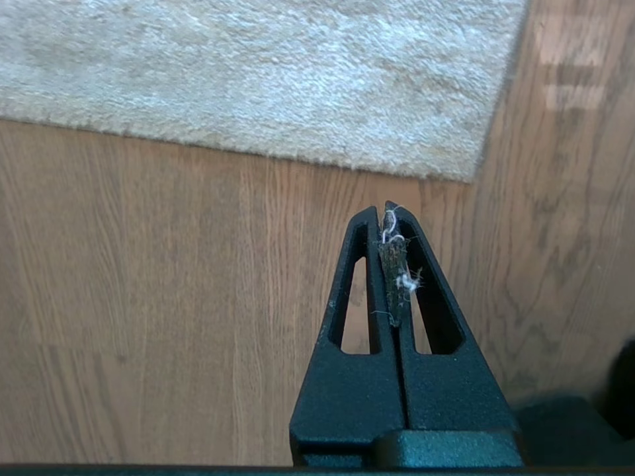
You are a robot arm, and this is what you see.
**How much larger is the depth of the surface at <126, 439> than that of the surface at <204, 281>, in cm? Round it.**
About 11 centimeters

**How much larger is the depth of the surface at <110, 426> than that of the surface at <139, 41>, in cm? Round it.**
About 21 centimeters

**How much larger is the depth of the surface at <4, 361> than that of the surface at <543, 158>, in cm? Round it.**
About 18 centimeters

**In this picture, how far from the camera is the surface at <311, 149>, in cm? Round it.**
About 40 centimeters

**Quick check: how far is the surface at <139, 41> from the surface at <311, 149>, in cm? Round it.**
About 18 centimeters

